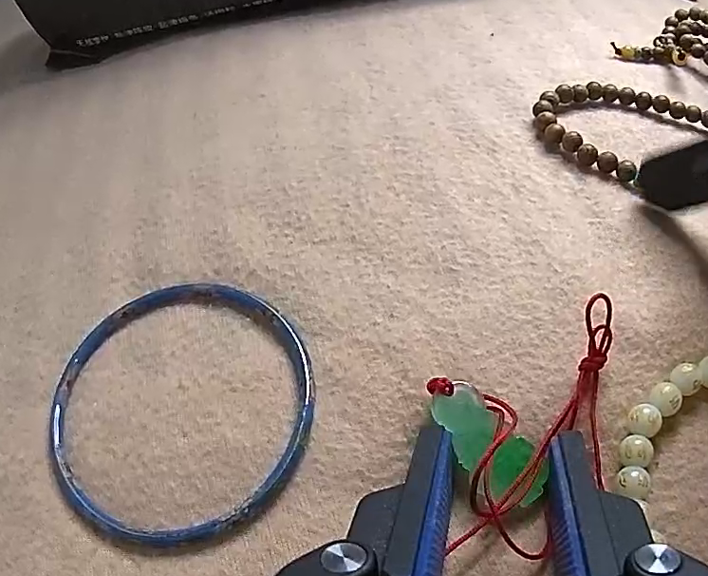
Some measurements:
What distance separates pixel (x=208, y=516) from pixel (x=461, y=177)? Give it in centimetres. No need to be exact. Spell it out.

Twelve centimetres

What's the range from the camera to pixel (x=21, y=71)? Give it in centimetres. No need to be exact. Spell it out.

Twenty-six centimetres

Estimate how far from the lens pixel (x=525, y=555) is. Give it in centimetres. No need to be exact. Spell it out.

Ten centimetres

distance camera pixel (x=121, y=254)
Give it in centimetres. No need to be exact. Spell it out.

Seventeen centimetres

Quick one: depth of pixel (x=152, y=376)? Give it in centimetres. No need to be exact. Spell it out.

Fourteen centimetres

